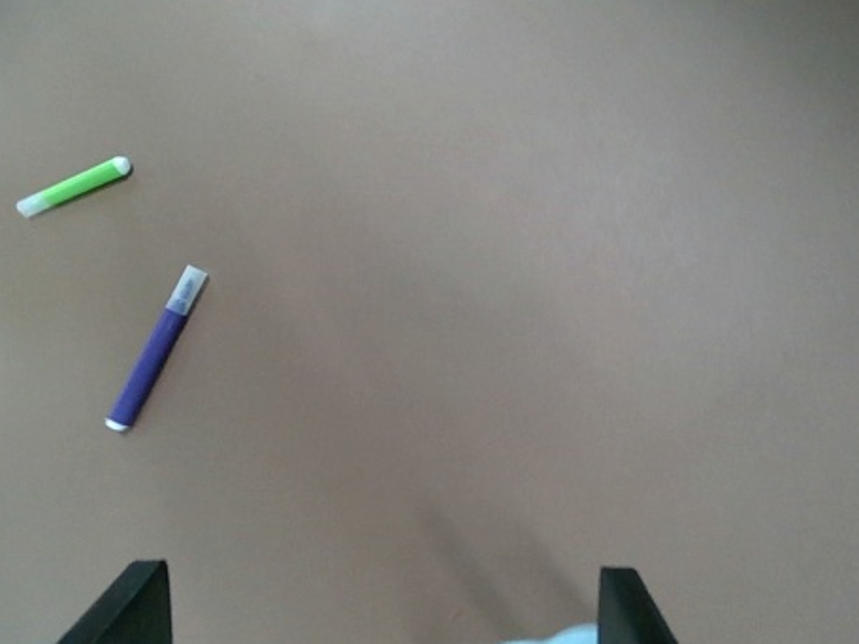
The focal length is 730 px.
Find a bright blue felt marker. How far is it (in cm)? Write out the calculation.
Pixel: (174, 319)
Opposite edges: (115, 431), (200, 269)
Apparent size = √((200 − 115)² + (431 − 269)²) = 183 px
Real size ≈ 13.2 cm
Distance from the camera = focal length × real size / apparent size = 730 × 13.2 / 183 = 52.7 cm
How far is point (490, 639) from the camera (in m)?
0.375
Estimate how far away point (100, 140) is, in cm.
64.2
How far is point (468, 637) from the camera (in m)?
0.380
